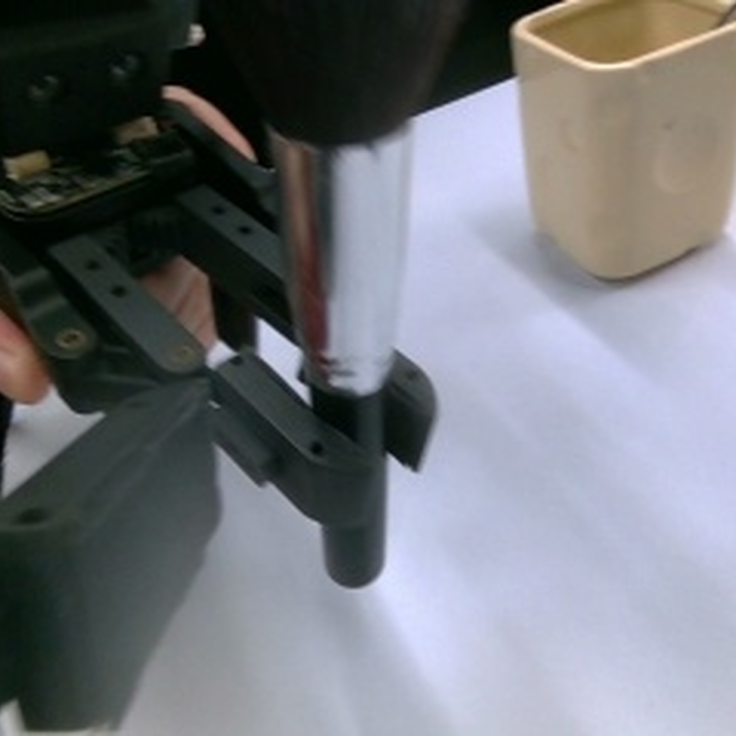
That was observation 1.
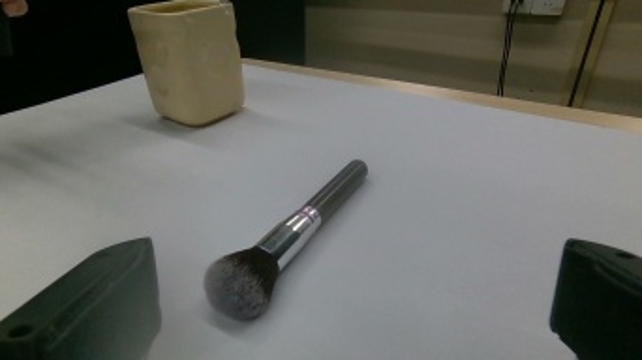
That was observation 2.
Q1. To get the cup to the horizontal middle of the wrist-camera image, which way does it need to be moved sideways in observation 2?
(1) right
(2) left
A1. 1

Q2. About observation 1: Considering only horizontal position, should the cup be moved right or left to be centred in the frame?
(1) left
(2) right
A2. 1

